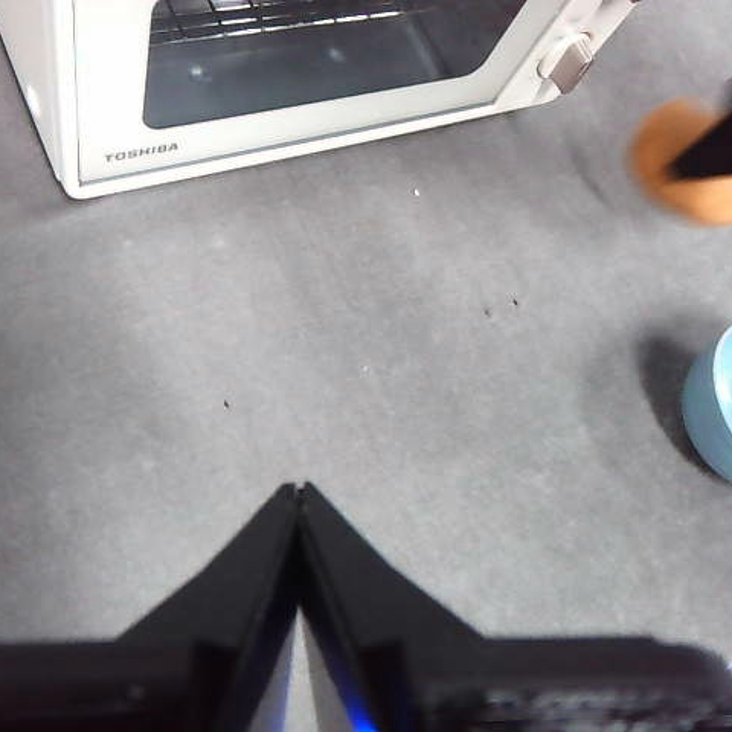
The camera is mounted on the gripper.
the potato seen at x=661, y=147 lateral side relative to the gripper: Right
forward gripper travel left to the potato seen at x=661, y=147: 34.7 centimeters
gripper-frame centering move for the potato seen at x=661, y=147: Right 22.5 centimeters and up 4.8 centimeters
